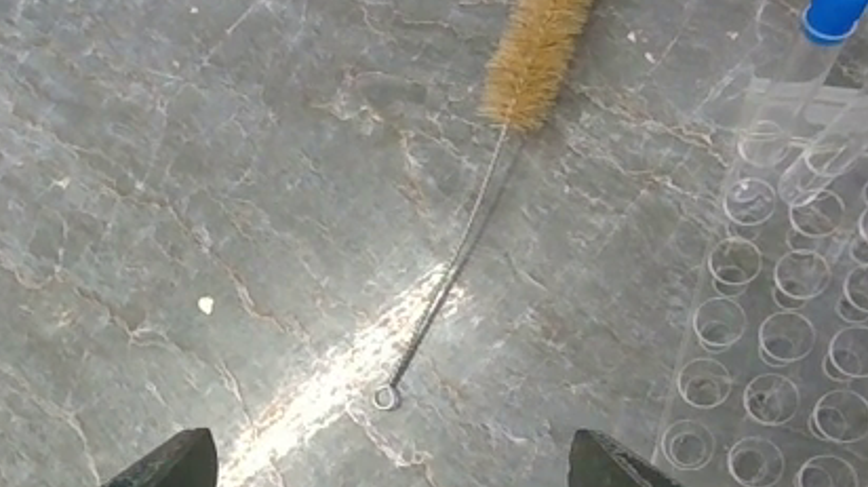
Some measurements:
[request] Relative to my gripper, is the amber brush seen at 546,5 on the left or the right?
[reply] From what I can see, right.
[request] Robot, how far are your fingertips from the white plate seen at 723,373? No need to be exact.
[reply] I'd need a view that shows the white plate, and this one doesn't.
